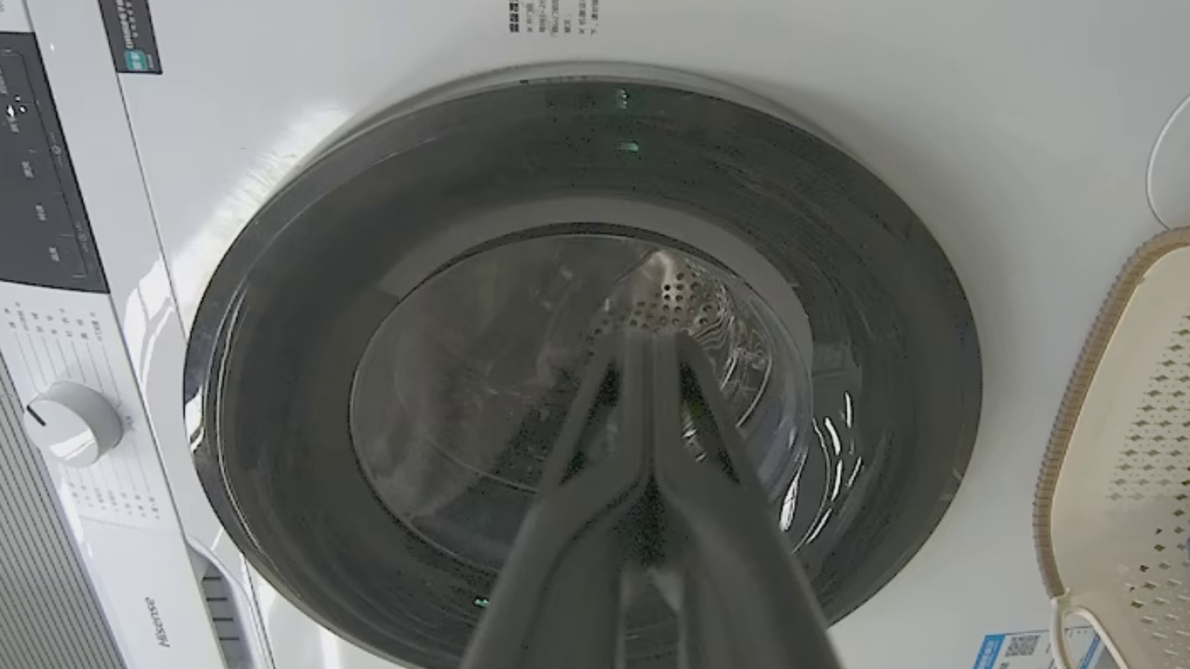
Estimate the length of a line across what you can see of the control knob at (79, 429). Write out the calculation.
Actual size ≈ 5.4 cm
Edges: (47, 387), (100, 456)
Size in pixels = √((100 − 47)² + (456 − 387)²) = 87 px
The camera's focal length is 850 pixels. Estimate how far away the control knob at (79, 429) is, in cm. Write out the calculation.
Distance from the camera = focal length × actual size ÷ size in pixels = 850 × 5.4 ÷ 87 = 52.8 cm
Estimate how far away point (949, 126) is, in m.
0.45
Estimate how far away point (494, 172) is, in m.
0.41
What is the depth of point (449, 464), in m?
0.57
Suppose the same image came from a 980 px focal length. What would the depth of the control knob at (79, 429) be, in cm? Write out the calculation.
Distance from the camera = focal length × actual size ÷ size in pixels = 980 × 5.4 ÷ 87 = 60.8 cm
